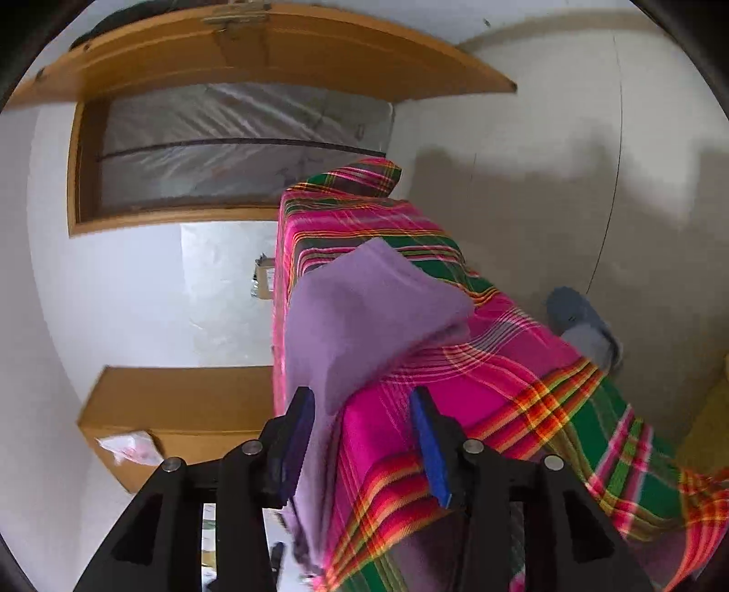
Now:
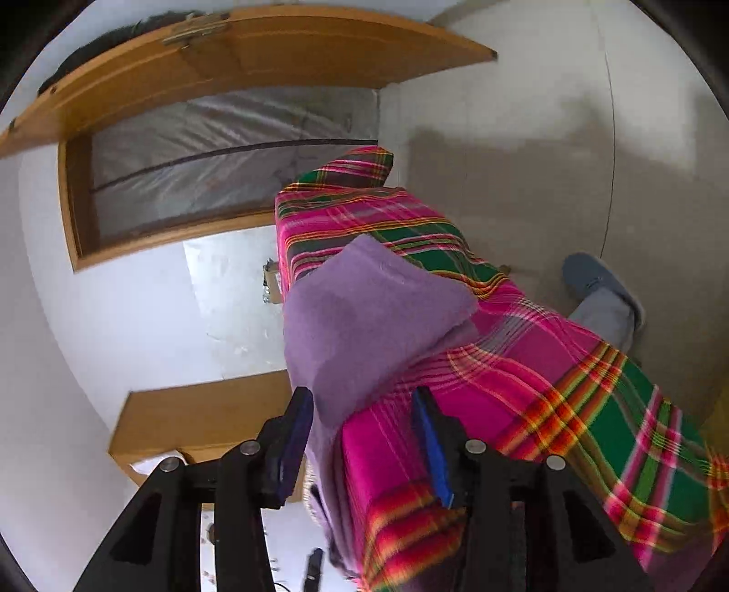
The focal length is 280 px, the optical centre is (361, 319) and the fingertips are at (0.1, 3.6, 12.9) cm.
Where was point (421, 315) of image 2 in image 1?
[425, 312]
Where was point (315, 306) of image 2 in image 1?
[325, 297]
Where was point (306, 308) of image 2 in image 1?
[315, 299]
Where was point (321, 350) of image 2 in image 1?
[329, 335]
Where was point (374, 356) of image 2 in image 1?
[377, 345]
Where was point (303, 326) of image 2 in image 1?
[310, 315]
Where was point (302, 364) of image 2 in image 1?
[305, 351]
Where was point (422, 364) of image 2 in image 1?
[421, 356]
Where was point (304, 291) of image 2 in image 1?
[314, 283]
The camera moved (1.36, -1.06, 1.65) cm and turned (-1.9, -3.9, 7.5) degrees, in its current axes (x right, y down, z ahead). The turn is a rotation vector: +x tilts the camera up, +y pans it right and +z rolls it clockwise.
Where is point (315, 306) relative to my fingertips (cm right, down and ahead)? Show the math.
Same point in image 1: (325, 297)
Lens distortion: small
Without the rotation = (325, 297) rotated by (1.9, 3.9, -7.5) degrees = (341, 291)
Shift in x = 341 - 315 = 26 px
Pixels from centre = 341 - 361 = -20 px
Depth = (focal length * move right - pixels from centre * move ahead) / shift = (280 * 1.36 - (-20) * 1.65) / 26 = (380.8 - (-33)) / 26 = 413.8 / 26 = 15.9 cm
Right of the camera = (x - centre x) * depth / focal length = (315 - 361) * 15.9 / 280 = -2.6 cm
Down from the camera = (y - centre y) * depth / focal length = (306 - 319) * 15.9 / 280 = -0.7 cm
Offset = (right, down, depth) - fingertips = (-2.6, -0.7, 15.9) - (0.1, 3.6, 12.9) = (-2.7, -4.3, 3.0) cm
Would closing now pinch that exact spot? no
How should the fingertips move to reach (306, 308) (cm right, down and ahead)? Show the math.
Same point in image 1: (315, 299)
Lens distortion: small
Without the rotation = (315, 299) rotated by (1.9, 3.9, -7.5) degrees = (331, 295)
Shift in x = 331 - 306 = 25 px
Pixels from centre = 331 - 361 = -30 px
Depth = (focal length * move right - pixels from centre * move ahead) / shift = (280 * 1.36 - (-30) * 1.65) / 25 = (380.8 - (-49.5)) / 25 = 430.3 / 25 = 17.2 cm
Right of the camera = (x - centre x) * depth / focal length = (306 - 361) * 17.2 / 280 = -3.4 cm
Down from the camera = (y - centre y) * depth / focal length = (308 - 319) * 17.2 / 280 = -0.7 cm
Offset = (right, down, depth) - fingertips = (-3.4, -0.7, 17.2) - (0.1, 3.6, 12.9) = (-3.5, -4.3, 4.3) cm
Would closing now pinch that exact spot? no
